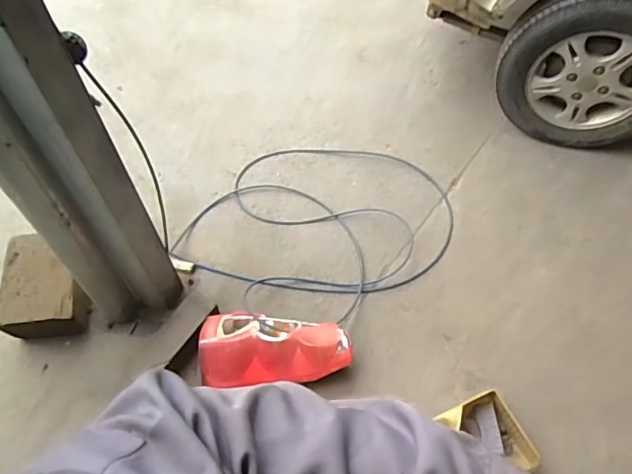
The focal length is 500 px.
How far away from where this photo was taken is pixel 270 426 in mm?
234

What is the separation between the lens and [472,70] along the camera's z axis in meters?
2.203

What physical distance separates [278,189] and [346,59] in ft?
2.734

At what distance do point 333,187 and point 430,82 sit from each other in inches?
29.55

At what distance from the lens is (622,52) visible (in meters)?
1.576

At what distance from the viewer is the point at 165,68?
234.2 centimetres

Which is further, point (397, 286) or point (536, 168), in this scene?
point (536, 168)

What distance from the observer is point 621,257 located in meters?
1.561

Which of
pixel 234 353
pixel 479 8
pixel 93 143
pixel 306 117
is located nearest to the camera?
pixel 93 143

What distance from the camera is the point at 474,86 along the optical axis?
2.128 meters

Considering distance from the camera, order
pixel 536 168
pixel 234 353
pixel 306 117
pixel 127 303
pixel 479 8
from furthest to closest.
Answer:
pixel 306 117
pixel 536 168
pixel 479 8
pixel 127 303
pixel 234 353

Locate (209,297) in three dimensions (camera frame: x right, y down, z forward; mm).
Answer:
(-323, 184, 1517)

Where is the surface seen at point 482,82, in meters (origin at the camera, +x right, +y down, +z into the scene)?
(0.709, -0.655, 2.125)

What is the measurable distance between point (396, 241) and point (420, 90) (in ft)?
2.705

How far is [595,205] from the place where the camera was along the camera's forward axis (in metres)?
1.792

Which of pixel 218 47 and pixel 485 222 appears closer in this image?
pixel 485 222

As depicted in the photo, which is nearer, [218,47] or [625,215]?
[625,215]

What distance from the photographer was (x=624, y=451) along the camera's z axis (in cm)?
124.4

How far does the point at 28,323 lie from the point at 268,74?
143.2cm

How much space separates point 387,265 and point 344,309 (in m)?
0.214

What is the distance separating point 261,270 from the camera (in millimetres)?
1611

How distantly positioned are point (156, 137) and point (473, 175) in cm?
124.1

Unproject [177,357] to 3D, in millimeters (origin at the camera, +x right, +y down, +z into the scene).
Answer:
(-383, 335, 1386)
